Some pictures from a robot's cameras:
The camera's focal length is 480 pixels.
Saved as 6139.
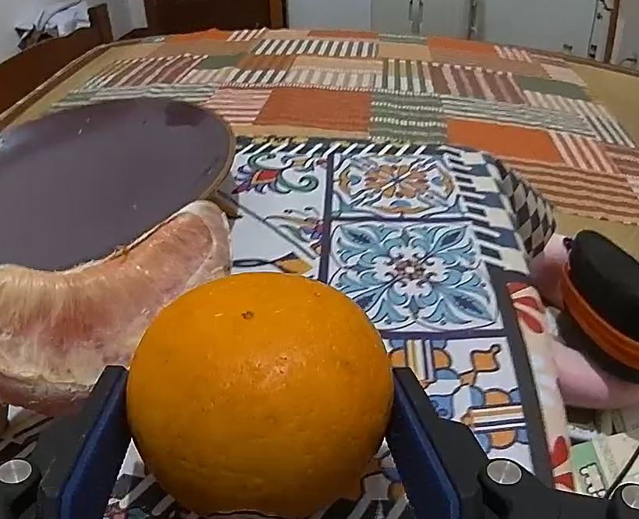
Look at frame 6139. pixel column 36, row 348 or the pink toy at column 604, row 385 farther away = the pink toy at column 604, row 385
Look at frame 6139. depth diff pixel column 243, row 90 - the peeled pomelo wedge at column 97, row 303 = 72.7cm
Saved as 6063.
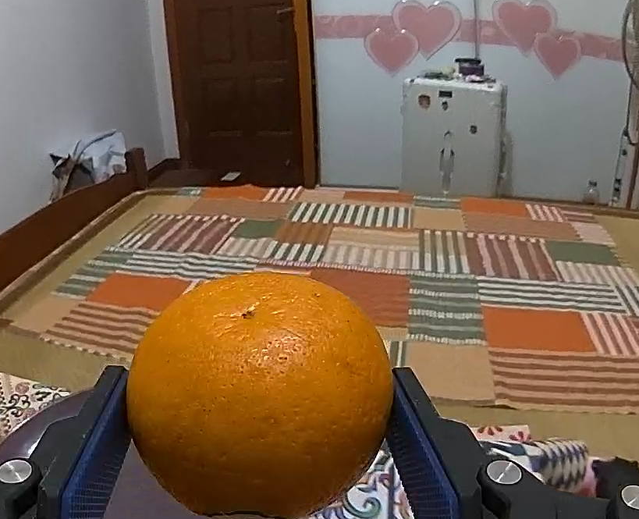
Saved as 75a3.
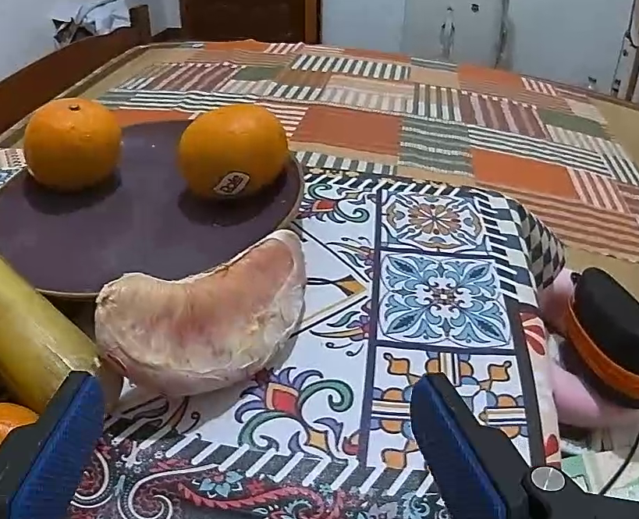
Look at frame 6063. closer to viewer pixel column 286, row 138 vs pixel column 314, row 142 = pixel column 314, row 142
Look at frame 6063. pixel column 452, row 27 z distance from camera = 179.0cm
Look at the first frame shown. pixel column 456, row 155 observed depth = 26.6cm
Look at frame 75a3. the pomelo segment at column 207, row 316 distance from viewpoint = 17.8cm
